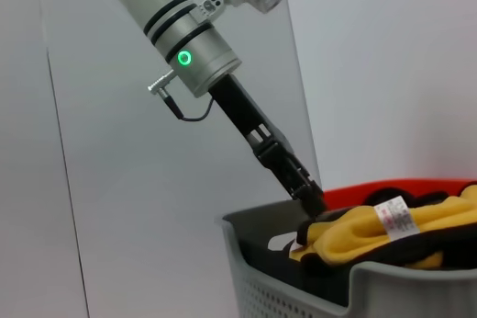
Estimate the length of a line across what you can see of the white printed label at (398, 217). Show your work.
Real size ≈ 2.2 cm
Opposite edges: (384, 225), (409, 213)
Apparent size = √((409 − 384)² + (225 − 213)²) = 28 px
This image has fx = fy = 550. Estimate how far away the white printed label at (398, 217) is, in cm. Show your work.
Distance from the camera = focal length × real size ÷ apparent size = 550 × 2.2 ÷ 28 = 43.2 cm
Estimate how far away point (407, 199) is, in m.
0.628
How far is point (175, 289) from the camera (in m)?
0.803
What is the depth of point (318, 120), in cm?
88.4
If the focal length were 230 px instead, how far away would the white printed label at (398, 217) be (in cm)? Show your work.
Distance from the camera = focal length × real size ÷ apparent size = 230 × 2.2 ÷ 28 = 18.1 cm
